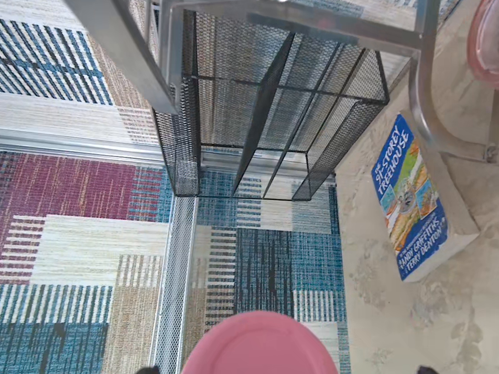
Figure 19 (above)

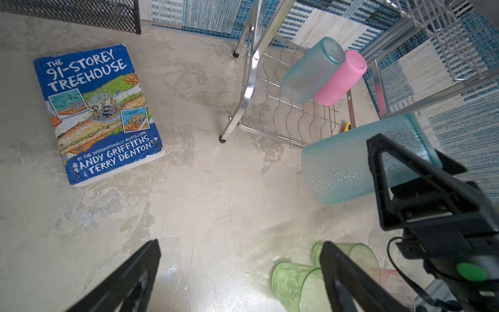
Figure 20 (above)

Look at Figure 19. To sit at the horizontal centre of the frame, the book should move left.
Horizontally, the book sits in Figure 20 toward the left.
